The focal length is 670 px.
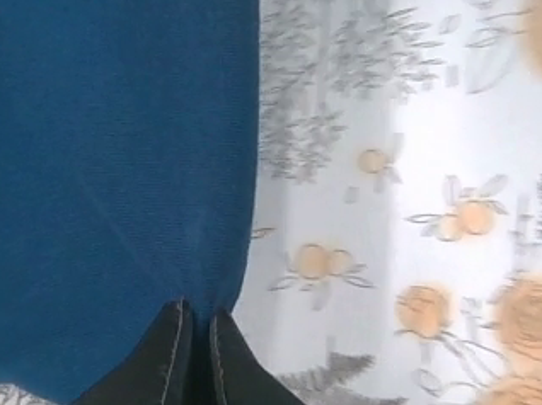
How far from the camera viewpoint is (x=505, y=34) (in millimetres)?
256

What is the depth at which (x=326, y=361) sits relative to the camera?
0.244 m

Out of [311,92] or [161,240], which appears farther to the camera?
[311,92]

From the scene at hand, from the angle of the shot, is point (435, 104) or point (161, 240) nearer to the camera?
point (161, 240)

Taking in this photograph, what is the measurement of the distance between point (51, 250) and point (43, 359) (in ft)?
0.128

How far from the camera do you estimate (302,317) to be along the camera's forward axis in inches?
9.62

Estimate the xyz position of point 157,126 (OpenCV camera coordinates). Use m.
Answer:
(-0.040, -0.027, 0.235)

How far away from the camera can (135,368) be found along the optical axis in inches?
3.98

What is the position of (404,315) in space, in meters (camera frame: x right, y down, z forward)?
(0.048, 0.041, 0.246)

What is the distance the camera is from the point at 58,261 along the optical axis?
0.233 m

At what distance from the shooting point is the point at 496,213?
0.251m

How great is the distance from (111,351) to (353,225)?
0.320 feet

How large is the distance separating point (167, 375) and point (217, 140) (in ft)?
0.471

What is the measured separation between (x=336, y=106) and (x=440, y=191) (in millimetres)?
49

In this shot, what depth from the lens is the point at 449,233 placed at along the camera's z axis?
0.249 meters

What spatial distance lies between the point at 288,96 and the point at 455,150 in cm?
6.4

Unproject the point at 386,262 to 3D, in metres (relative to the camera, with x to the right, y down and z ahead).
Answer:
(0.041, 0.022, 0.247)

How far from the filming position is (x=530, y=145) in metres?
0.253

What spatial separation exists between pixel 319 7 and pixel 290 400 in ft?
0.624

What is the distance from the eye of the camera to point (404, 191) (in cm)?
25.0
